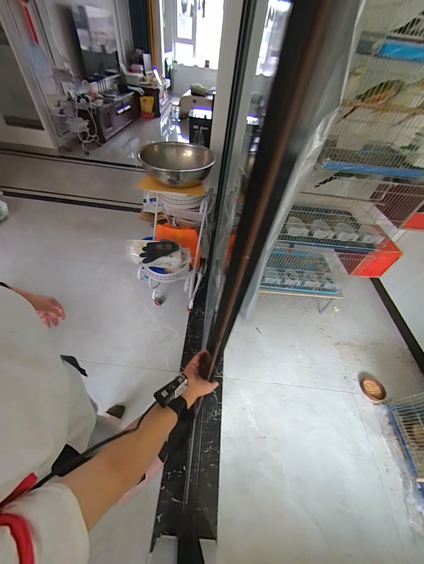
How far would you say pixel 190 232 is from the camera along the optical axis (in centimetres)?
125.9

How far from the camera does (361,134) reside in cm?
99.9

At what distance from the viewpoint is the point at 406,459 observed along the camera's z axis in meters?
1.18

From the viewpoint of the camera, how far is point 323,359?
1.49m

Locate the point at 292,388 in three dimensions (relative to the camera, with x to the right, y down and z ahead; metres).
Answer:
(0.490, 0.646, 1.335)

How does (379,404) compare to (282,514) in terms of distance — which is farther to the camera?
(379,404)

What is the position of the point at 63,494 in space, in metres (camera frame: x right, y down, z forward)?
(-0.150, 0.213, 0.219)

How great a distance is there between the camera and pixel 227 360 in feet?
4.57

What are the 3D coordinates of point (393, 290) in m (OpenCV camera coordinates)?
(1.425, 0.059, 1.713)

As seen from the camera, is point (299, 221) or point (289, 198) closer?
point (289, 198)

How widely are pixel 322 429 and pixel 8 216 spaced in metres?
3.05

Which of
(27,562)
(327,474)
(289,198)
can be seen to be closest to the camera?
(27,562)

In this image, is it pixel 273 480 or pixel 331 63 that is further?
pixel 273 480

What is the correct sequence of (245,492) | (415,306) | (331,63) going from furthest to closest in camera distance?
1. (415,306)
2. (245,492)
3. (331,63)

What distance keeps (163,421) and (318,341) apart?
4.768 ft

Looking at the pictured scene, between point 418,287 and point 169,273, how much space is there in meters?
1.79

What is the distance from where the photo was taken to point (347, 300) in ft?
5.92

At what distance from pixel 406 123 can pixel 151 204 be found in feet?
5.04

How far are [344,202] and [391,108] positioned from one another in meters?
0.67

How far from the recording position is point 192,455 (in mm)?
1085

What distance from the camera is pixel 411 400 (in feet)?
4.14

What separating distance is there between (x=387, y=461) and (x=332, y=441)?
28.9cm

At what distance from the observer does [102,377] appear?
1.21 m
